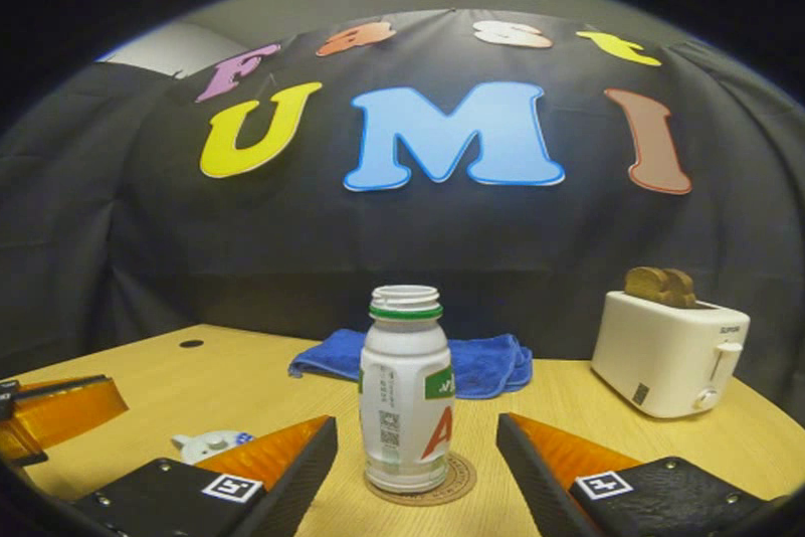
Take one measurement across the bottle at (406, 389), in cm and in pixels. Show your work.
Physical span ≈ 6.1 cm
Edges: (359, 389), (454, 389)
Span in the image = 454 − 359 = 95 px
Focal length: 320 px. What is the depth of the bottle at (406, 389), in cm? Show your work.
Depth = focal length × physical span ÷ span in the image = 320 × 6.1 ÷ 95 = 20.5 cm
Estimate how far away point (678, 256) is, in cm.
41.4
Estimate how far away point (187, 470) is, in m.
0.071
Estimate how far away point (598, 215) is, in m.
0.443
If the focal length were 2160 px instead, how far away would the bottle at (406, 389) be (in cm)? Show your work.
Depth = focal length × physical span ÷ span in the image = 2160 × 6.1 ÷ 95 = 138.7 cm
